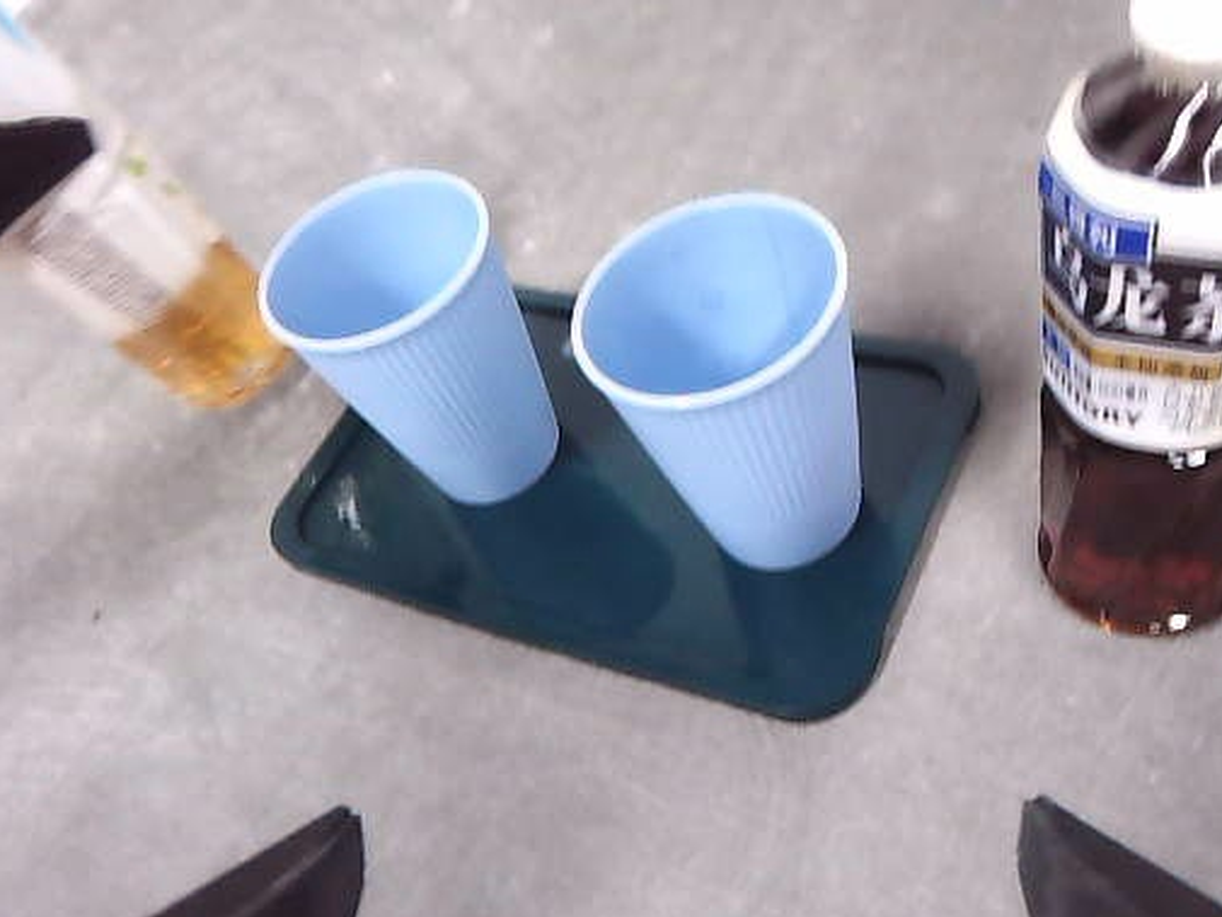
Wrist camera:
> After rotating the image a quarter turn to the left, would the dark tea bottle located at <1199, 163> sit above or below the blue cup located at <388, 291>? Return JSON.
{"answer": "above"}
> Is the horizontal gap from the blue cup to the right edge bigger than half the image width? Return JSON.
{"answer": "yes"}
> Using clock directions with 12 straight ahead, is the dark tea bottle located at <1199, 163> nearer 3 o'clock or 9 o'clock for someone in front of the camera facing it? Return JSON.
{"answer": "9 o'clock"}
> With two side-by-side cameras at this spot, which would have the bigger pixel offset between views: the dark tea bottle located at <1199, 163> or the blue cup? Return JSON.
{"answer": "the dark tea bottle"}
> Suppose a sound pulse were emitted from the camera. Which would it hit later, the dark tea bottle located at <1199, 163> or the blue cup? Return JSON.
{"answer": "the blue cup"}
